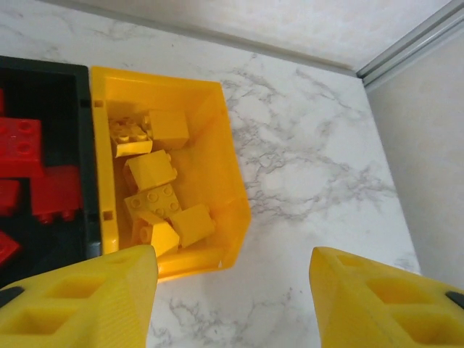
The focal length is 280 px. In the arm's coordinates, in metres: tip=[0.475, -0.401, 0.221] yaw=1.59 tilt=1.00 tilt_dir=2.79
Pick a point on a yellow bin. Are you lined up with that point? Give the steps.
Yellow bin: pixel (208, 179)
Spot straight below the gripper: (128, 276)
Offset right in the image ≈ 0.062 m
Offset up in the image ≈ 0.098 m
Image right, in the arm's axes = (cos(yaw), sin(yaw)) = (cos(1.59), sin(1.59)) = (-0.019, 1.000)
Image up, in the arm's axes = (-sin(yaw), cos(yaw)) = (-1.000, -0.019)
Move = offset right × image right + offset up × image up = 0.062 × (-0.019, 1.000) + 0.098 × (-1.000, -0.019) = (-0.099, 0.060) m
Target = tip + move = (0.475, -0.401) + (-0.099, 0.060) = (0.376, -0.341) m
Distance to move = √((-0.099)² + 0.060²) = 0.116 m
Lined up (within 0.02 m)? 0.116 ≥ 0.02, so no
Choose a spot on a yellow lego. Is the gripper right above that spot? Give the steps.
Yellow lego: pixel (193, 225)
Spot straight below the gripper: (128, 276)
Offset right in the image ≈ 0.048 m
Offset up in the image ≈ 0.047 m
Image right, in the arm's axes = (cos(yaw), sin(yaw)) = (cos(1.59), sin(1.59)) = (-0.019, 1.000)
Image up, in the arm's axes = (-sin(yaw), cos(yaw)) = (-1.000, -0.019)
Move = offset right × image right + offset up × image up = 0.048 × (-0.019, 1.000) + 0.047 × (-1.000, -0.019) = (-0.048, 0.047) m
Target = tip + move = (0.475, -0.401) + (-0.048, 0.047) = (0.427, -0.354) m
Distance to move = √((-0.048)² + 0.047²) = 0.067 m
Lined up (within 0.02 m)? 0.067 ≥ 0.02, so no
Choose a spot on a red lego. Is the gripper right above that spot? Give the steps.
Red lego: pixel (19, 134)
Spot straight below the gripper: (128, 276)
Offset right in the image ≈ -0.097 m
Offset up in the image ≈ 0.087 m
Image right, in the arm's axes = (cos(yaw), sin(yaw)) = (cos(1.59), sin(1.59)) = (-0.019, 1.000)
Image up, in the arm's axes = (-sin(yaw), cos(yaw)) = (-1.000, -0.019)
Move = offset right × image right + offset up × image up = -0.097 × (-0.019, 1.000) + 0.087 × (-1.000, -0.019) = (-0.085, -0.099) m
Target = tip + move = (0.475, -0.401) + (-0.085, -0.099) = (0.390, -0.500) m
Distance to move = √((-0.085)² + (-0.099)²) = 0.130 m
Lined up (within 0.02 m)? 0.130 ≥ 0.02, so no
